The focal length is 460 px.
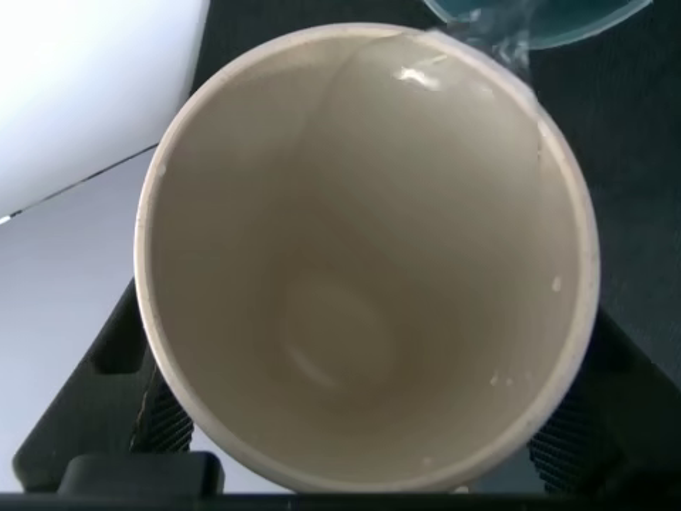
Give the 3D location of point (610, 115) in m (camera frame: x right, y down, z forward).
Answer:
(0.111, -0.058, 0.198)

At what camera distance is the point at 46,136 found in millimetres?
340

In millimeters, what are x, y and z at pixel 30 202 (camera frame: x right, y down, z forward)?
(-281, -48, 391)

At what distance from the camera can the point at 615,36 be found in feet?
0.600

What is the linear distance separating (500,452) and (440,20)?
20.7 cm

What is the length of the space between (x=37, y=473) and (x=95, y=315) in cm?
37.0

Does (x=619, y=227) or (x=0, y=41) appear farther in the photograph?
(x=0, y=41)

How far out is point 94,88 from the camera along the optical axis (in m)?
0.332

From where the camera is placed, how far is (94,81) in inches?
12.81

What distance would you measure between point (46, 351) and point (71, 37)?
0.249m

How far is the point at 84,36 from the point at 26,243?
0.201m

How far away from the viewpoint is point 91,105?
0.345 meters

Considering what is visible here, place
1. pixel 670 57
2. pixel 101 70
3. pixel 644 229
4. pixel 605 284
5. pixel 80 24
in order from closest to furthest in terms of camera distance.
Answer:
pixel 670 57, pixel 644 229, pixel 605 284, pixel 80 24, pixel 101 70

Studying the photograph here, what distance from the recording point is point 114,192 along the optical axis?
1.423ft

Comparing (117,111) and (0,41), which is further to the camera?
(117,111)

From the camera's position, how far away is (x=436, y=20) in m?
0.221

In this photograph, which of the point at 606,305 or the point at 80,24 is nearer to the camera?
the point at 606,305

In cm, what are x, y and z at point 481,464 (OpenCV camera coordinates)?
(2.0, 3.0, 6.8)

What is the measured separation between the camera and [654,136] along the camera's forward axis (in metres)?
0.193

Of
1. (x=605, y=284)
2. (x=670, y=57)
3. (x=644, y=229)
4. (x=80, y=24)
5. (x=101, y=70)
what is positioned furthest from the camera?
(x=101, y=70)

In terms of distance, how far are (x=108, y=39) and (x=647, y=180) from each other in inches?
12.93

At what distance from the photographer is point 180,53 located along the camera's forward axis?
0.361 metres

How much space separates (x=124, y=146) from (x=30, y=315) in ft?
0.574
